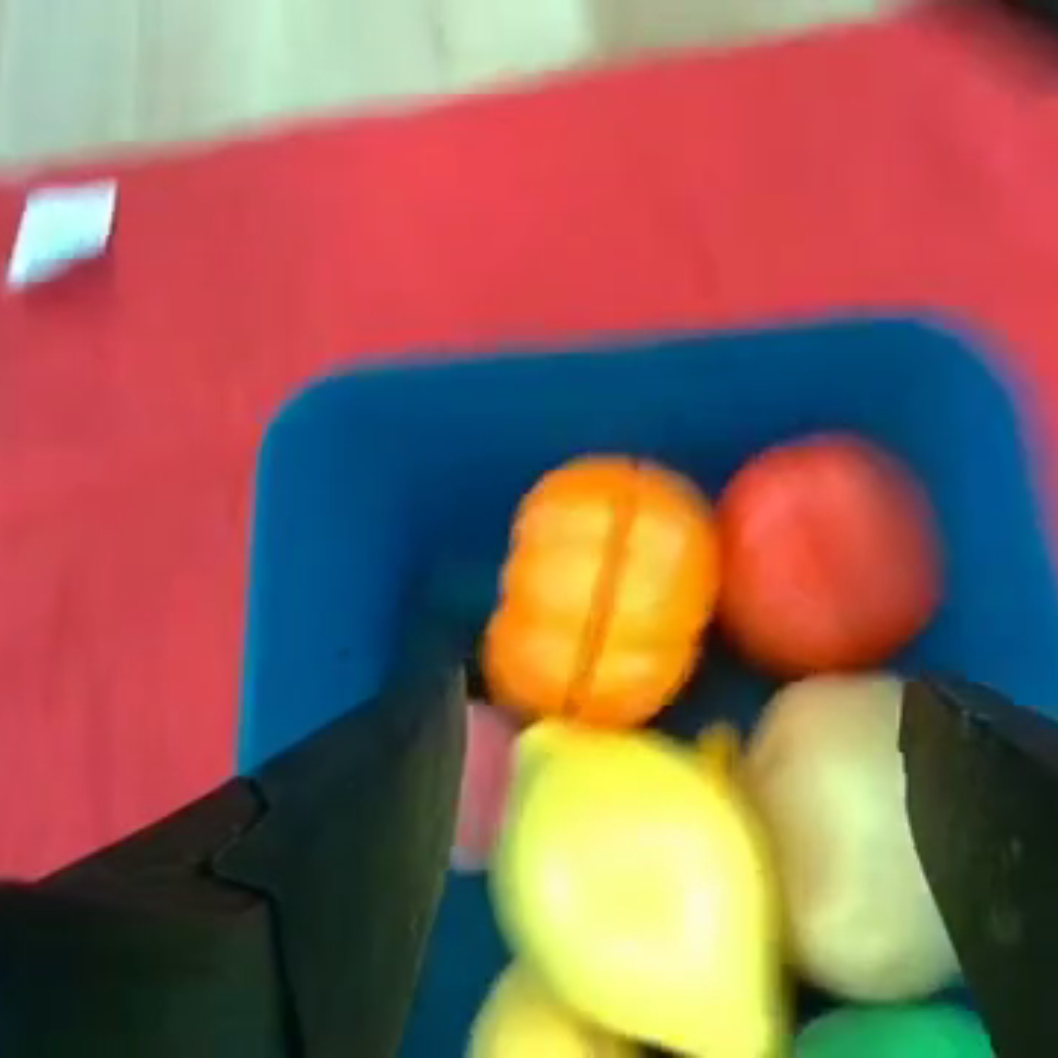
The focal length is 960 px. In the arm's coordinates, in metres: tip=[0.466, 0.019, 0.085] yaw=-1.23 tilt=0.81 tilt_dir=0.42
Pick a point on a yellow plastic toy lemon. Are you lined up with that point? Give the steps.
Yellow plastic toy lemon: pixel (636, 865)
Where the gripper would land if lowered straight down: (689, 789)
Error right in the picture ≈ -0.008 m
Error up in the picture ≈ -0.012 m
Picture right, in the arm's axes = (cos(yaw), sin(yaw)) = (cos(-1.23), sin(-1.23)) = (0.334, -0.942)
Picture up, in the arm's axes = (-sin(yaw), cos(yaw)) = (0.942, 0.334)
Move = error right · picture right + error up · picture up = -0.008 · (0.334, -0.942) + (-0.012) · (0.942, 0.334) = (-0.014, 0.004) m
Goal = tip + move = (0.466, 0.019) + (-0.014, 0.004) = (0.452, 0.023) m
Distance to move = √((-0.014)² + 0.004²) = 0.015 m
Lined up (within 0.02 m)? 0.015 < 0.02, so yes
